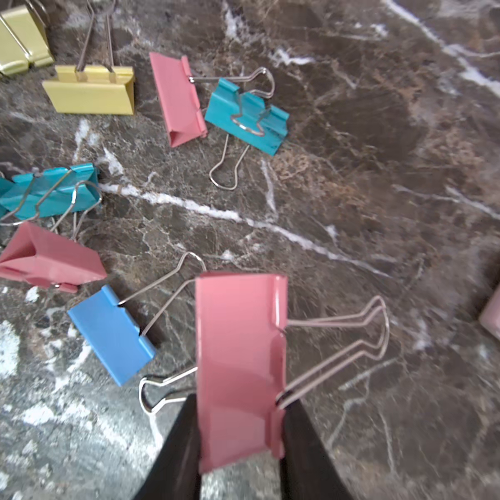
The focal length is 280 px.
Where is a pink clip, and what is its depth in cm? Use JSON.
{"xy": [185, 123], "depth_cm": 17.8}
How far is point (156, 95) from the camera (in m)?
0.19
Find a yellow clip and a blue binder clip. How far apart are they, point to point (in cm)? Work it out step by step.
Yellow clip: at (10, 59), depth: about 18.3 cm
Blue binder clip: at (52, 198), depth: about 16.8 cm
Gap in the image plane: about 9.5 cm
Depth gap = 18.3 - 16.8 = 1.5 cm
Distance = sqrt(gap in the image plane^2 + depth gap^2) = sqrt(9.5^2 + 1.5^2) = 9.6 cm
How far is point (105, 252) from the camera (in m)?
0.18
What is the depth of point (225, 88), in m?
0.18
